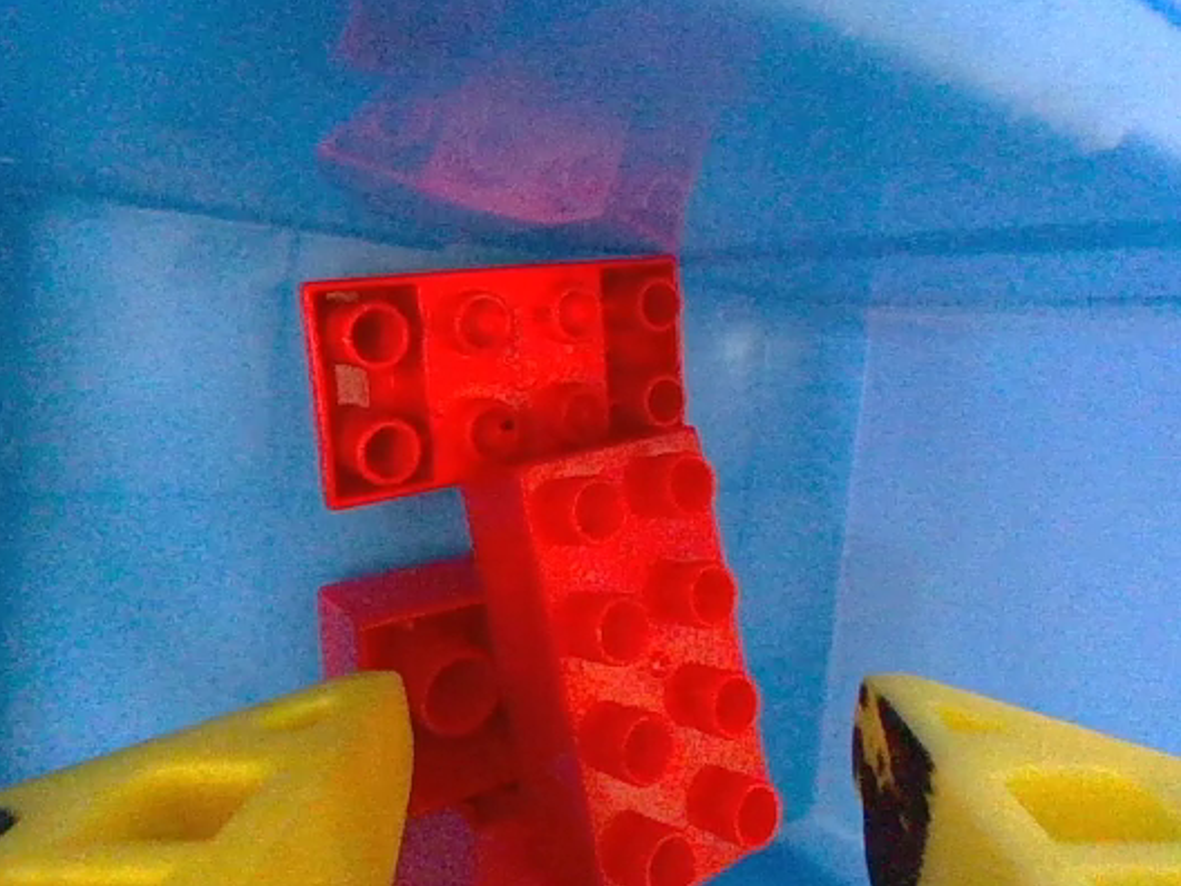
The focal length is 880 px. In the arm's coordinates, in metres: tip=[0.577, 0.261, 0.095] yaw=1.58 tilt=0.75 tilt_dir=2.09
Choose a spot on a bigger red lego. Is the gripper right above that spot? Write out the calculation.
Bigger red lego: pixel (609, 580)
Going straight down, the gripper lands at: (432, 605)
Error right in the image ≈ 0.015 m
Error up in the image ≈ 0.007 m
Image right, in the arm's axes = (cos(yaw), sin(yaw)) = (cos(1.58), sin(1.58)) = (-0.009, 1.000)
Image up, in the arm's axes = (-sin(yaw), cos(yaw)) = (-1.000, -0.009)
Move = error right × image right + error up × image up = 0.015 × (-0.009, 1.000) + 0.007 × (-1.000, -0.009) = (-0.007, 0.015) m
Target = tip + move = (0.577, 0.261) + (-0.007, 0.015) = (0.570, 0.276) m
Distance to move = √((-0.007)² + 0.015²) = 0.017 m
Lined up (within 0.02 m)? 0.017 < 0.02, so yes
